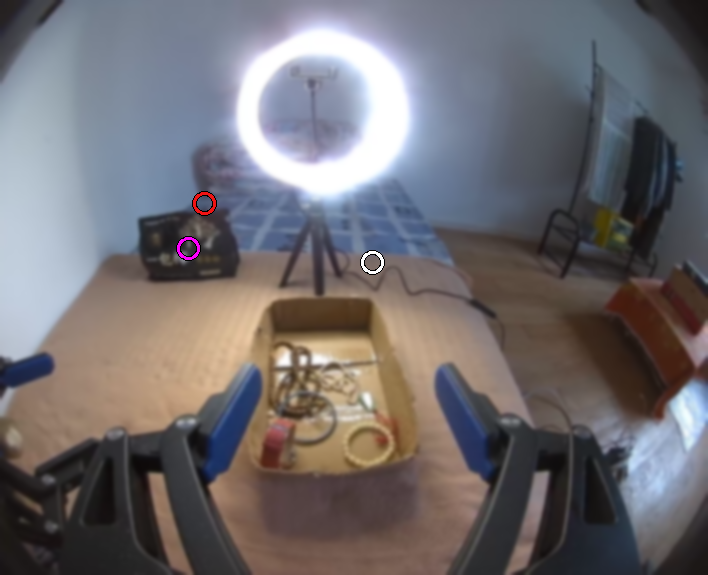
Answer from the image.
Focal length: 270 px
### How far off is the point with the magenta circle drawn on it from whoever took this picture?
approximately 20.4in

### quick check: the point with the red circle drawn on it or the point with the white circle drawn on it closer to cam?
the point with the white circle drawn on it

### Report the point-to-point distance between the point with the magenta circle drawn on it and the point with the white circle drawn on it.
approximately 16.8in

